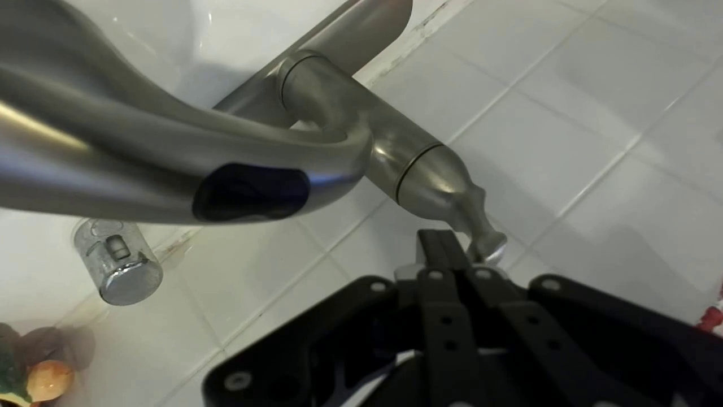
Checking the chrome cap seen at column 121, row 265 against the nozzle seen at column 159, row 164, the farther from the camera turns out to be the chrome cap.
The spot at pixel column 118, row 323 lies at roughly 14 inches from the camera.
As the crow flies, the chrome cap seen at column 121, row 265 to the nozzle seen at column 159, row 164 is 9 inches.
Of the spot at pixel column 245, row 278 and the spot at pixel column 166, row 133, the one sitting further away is the spot at pixel column 245, row 278.
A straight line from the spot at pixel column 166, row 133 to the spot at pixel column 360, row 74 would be 13 inches long.
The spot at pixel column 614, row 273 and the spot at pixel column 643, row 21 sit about 10 inches from each other.
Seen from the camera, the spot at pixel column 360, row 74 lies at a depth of 16 inches.
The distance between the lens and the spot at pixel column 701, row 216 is 11 inches.
